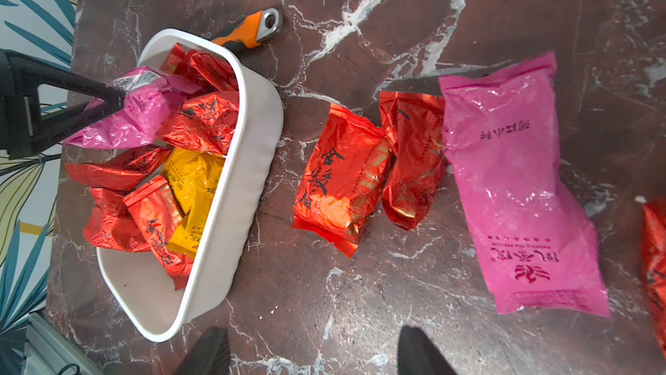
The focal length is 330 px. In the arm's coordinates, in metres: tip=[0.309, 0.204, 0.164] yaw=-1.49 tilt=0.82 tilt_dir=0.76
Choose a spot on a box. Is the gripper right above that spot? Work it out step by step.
Box: at (215, 233)
Where the gripper would land: (439, 266)
Gap right in the picture ≈ -0.157 m
Gap up in the picture ≈ 0.016 m
Picture right, in the arm's axes = (cos(yaw), sin(yaw)) = (cos(-1.49), sin(-1.49)) = (0.081, -0.997)
Picture up, in the arm's axes = (-sin(yaw), cos(yaw)) = (0.997, 0.081)
Move = gap right × picture right + gap up × picture up = -0.157 × (0.081, -0.997) + 0.016 × (0.997, 0.081) = (0.003, 0.158) m
Target = tip + move = (0.309, 0.204) + (0.003, 0.158) = (0.312, 0.362) m
Length of the move = √(0.003² + 0.158²) = 0.158 m
Lined up (within 0.02 m)? 0.158 ≥ 0.02, so no
